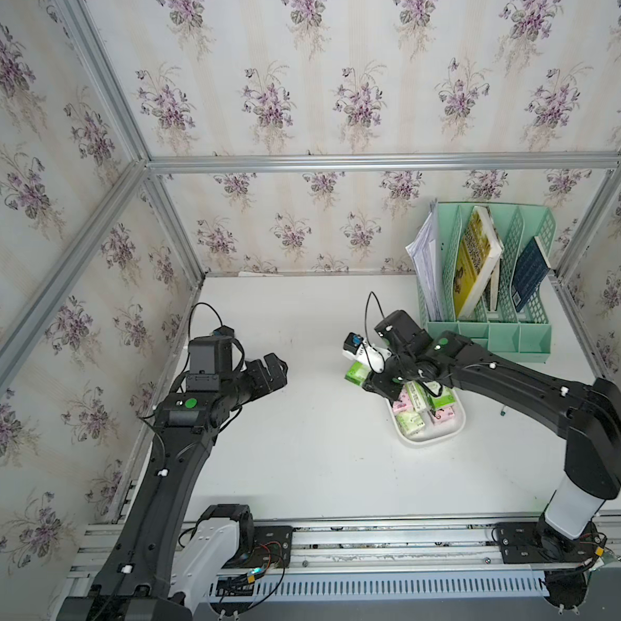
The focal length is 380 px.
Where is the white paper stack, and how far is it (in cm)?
(423, 248), 87.9 cm
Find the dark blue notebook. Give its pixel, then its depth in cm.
(532, 267), 106.1 cm
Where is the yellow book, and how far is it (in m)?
(480, 248), 0.961 m
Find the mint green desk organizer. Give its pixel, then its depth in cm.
(498, 320), 111.6 cm
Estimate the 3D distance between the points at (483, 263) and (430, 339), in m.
0.369
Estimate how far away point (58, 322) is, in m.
0.719
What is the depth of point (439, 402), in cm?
88.7
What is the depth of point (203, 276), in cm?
124.3
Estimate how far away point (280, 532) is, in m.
0.758
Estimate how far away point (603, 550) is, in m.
0.719
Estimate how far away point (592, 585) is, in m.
0.713
